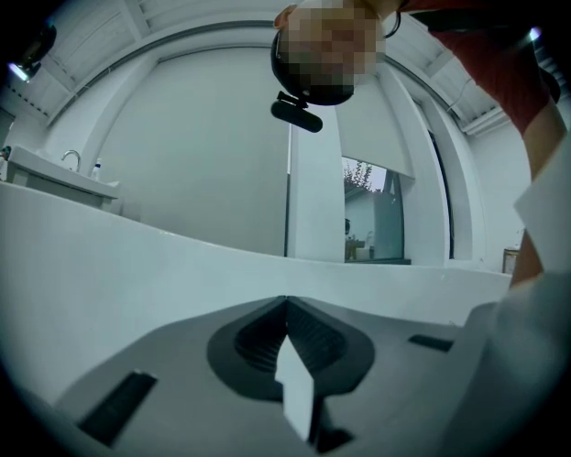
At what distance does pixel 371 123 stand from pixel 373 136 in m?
0.151

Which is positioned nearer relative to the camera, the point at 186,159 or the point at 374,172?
the point at 186,159

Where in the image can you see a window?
(371, 214)

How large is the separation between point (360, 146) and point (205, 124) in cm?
101.9

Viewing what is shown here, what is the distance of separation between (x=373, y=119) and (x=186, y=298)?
1653 mm

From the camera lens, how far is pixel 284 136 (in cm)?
73.6

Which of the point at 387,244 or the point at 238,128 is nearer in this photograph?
the point at 238,128

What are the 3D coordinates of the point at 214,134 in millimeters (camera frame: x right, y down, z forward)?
(-424, -557, 676)

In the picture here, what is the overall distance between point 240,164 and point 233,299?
649 millimetres

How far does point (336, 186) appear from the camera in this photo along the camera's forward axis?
1.848ft

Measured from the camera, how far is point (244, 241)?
0.674m

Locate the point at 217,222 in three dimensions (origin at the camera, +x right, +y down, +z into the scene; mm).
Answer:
(-342, -33, 660)

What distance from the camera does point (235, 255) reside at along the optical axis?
0.470 meters

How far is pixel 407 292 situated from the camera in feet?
1.630

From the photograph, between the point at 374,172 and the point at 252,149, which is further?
the point at 374,172

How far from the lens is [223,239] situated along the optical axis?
2.165 ft

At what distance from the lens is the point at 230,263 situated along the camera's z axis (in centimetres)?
46.5

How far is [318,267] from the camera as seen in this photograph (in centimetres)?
48.7
